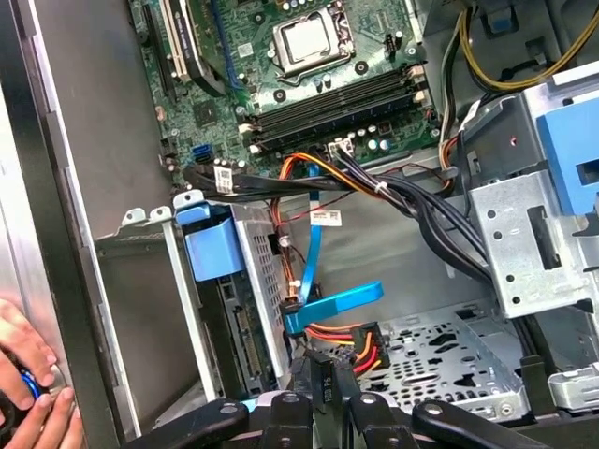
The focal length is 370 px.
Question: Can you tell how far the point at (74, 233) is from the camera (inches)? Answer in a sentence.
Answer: In this image, the depth of the point at (74, 233) is roughly 7.8 inches.

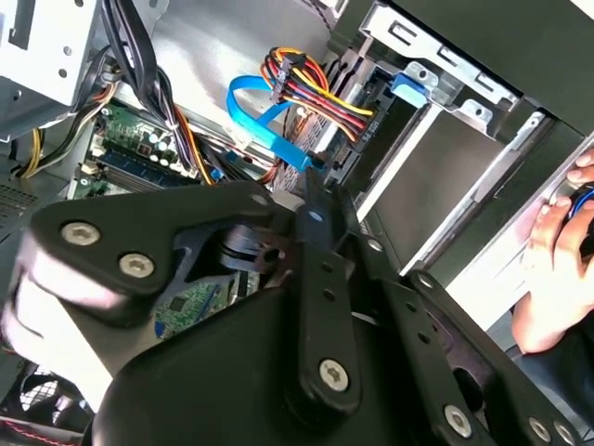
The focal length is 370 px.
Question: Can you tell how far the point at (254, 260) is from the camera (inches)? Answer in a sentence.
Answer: In this image, the depth of the point at (254, 260) is roughly 4.5 inches.

